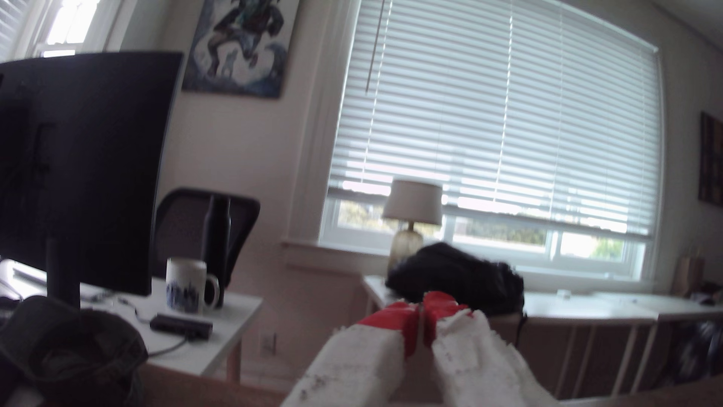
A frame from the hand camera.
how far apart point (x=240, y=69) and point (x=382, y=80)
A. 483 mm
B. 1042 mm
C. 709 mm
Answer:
A
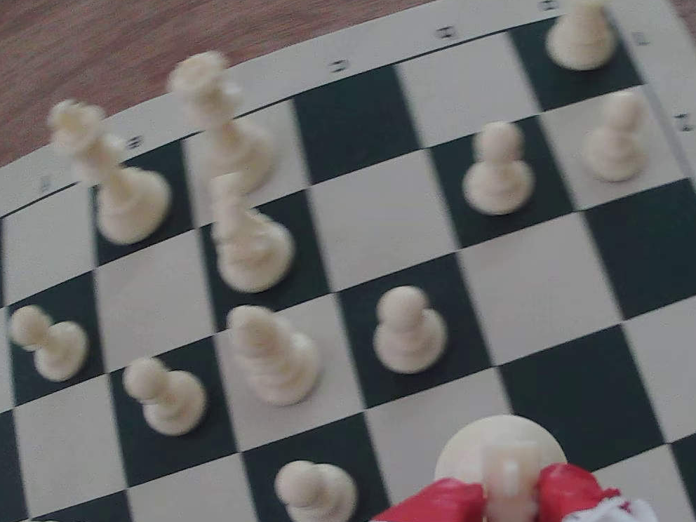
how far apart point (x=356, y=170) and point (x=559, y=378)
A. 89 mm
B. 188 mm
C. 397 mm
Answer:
A
